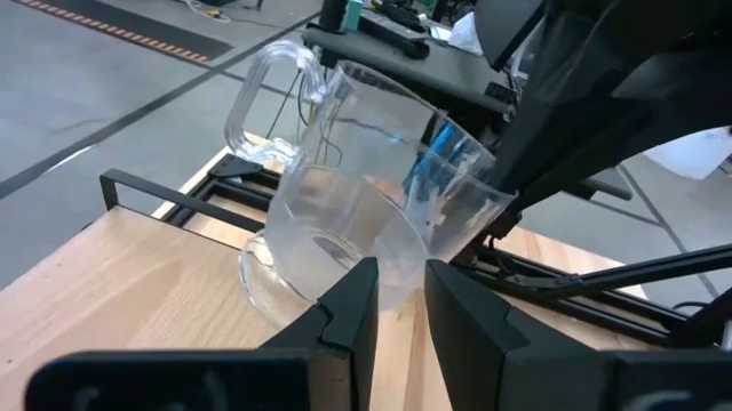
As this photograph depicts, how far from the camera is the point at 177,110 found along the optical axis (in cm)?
206.1

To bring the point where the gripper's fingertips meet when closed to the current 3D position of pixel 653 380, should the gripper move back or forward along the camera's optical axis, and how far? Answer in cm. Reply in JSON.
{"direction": "back", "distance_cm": 7.4}

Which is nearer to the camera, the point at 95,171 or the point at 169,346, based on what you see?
the point at 169,346

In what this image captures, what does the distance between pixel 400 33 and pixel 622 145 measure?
80.2cm

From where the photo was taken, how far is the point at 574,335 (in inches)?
20.32

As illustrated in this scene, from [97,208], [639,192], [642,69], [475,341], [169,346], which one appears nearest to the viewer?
[475,341]

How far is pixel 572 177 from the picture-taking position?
0.122 m

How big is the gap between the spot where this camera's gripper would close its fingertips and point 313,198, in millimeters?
38

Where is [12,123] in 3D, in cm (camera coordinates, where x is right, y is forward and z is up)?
(-158.7, 163.0, 37.9)

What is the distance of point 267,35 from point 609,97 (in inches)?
142.86

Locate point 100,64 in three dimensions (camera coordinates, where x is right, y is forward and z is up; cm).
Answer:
(-161.1, 219.1, 86.7)

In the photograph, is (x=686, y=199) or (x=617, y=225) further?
(x=686, y=199)

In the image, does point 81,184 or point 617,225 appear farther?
point 617,225

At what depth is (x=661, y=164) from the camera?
364.3 centimetres

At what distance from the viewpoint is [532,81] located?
125mm

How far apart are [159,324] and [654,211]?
3530 millimetres

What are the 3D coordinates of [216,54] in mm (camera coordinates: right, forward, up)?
(-1122, 2705, 1141)

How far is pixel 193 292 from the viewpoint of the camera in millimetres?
246

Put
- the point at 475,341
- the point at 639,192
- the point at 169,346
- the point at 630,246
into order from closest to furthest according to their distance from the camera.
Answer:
1. the point at 475,341
2. the point at 169,346
3. the point at 630,246
4. the point at 639,192

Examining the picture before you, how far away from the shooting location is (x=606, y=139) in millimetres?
114

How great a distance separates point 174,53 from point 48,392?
10.045 feet

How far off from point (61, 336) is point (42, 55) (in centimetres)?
271.6

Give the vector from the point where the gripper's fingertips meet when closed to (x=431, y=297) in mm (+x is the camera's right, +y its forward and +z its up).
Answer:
(6, -14, -4)

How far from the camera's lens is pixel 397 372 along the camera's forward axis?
403 millimetres

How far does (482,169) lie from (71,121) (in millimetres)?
2208

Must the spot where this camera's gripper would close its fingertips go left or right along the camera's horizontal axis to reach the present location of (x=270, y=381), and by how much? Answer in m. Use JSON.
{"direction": "left", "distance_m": 0.020}

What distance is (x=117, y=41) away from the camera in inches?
96.60
